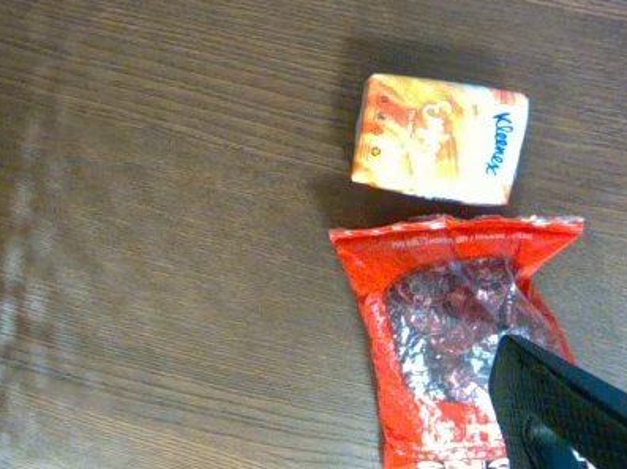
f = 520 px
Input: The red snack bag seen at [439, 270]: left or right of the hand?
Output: I'm going with right.
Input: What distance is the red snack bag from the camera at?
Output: 244 millimetres, roughly.
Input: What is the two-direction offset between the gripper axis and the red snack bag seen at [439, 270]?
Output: You'd move 94 millimetres to the right and 71 millimetres down.
